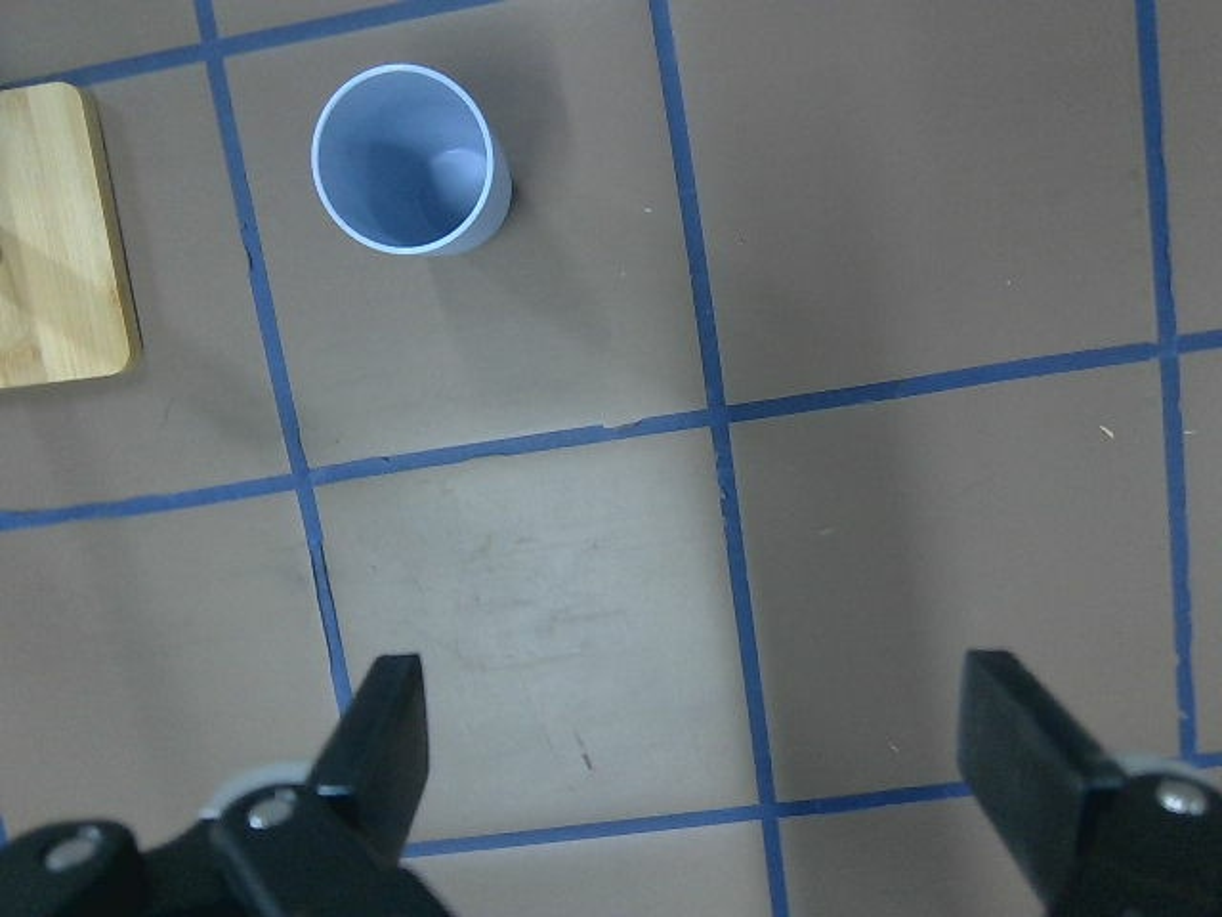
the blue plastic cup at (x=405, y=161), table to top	3.8in
